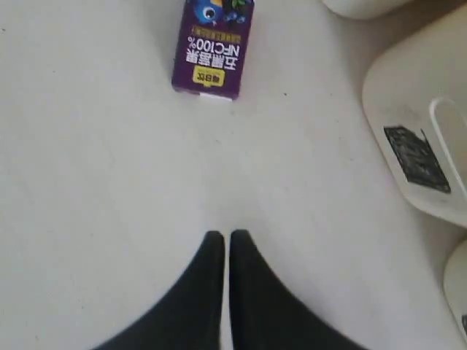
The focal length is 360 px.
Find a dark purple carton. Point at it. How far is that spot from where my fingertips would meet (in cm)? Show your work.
Where the fingertips would meet: pixel (230, 254), depth: about 12.0 cm
Dark purple carton: pixel (212, 45), depth: about 26.2 cm
Ahead = object depth - fingertip depth = 26.2 - 12.0 = 14.2 cm
Right of the fingertips: about -1.3 cm
Down from the fingertips: about -11.4 cm
Distance = sqrt(ahead^2 + right^2 + down^2) = sqrt(14.2^2 + (-1.3)^2 + (-11.4)^2) = 18.3 cm
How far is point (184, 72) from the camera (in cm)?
26.1
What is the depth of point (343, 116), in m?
0.308
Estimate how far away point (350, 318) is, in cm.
31.4
